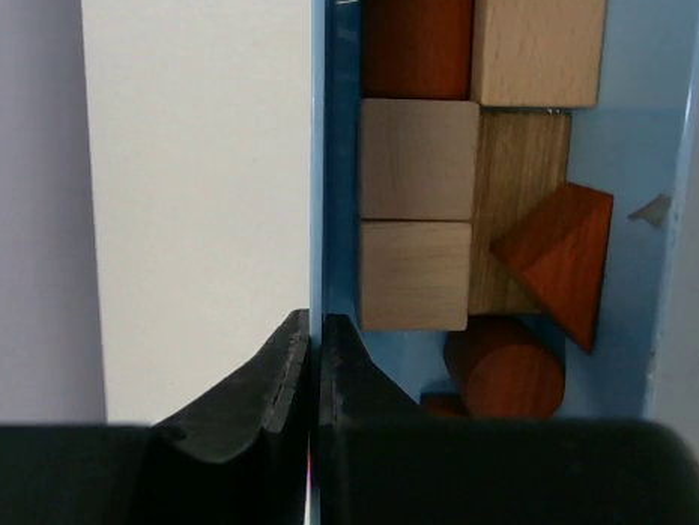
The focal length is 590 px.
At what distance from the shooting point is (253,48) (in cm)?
26.0

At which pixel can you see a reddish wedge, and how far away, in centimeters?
(562, 256), 14.7 centimeters

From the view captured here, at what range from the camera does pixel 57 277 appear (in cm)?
41.1

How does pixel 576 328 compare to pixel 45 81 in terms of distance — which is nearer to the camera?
pixel 576 328

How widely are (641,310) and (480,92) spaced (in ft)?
0.21

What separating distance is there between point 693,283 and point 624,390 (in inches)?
2.22

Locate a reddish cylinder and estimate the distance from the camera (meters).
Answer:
[418,33], 0.142 meters

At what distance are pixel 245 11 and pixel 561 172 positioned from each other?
0.544 ft

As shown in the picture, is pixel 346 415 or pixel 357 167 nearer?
pixel 346 415

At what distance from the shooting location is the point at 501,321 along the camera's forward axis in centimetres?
17.3

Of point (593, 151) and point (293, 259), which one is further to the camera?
point (293, 259)

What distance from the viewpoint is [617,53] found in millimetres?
140

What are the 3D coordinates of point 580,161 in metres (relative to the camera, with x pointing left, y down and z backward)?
(-0.061, -0.027, -0.156)

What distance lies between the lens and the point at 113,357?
389 millimetres

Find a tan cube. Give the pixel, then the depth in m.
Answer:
(538,41), 0.143 m

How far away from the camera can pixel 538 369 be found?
0.16 m

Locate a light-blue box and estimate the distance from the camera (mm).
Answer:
(337, 113), 162 mm

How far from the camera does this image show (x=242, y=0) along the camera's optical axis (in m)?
0.26

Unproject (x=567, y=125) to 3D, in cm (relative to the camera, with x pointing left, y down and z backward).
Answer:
(-5.9, -3.7, -15.9)

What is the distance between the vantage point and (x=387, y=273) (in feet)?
0.51

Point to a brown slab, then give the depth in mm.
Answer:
[526, 166], 162 mm

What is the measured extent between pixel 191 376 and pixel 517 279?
0.24 metres
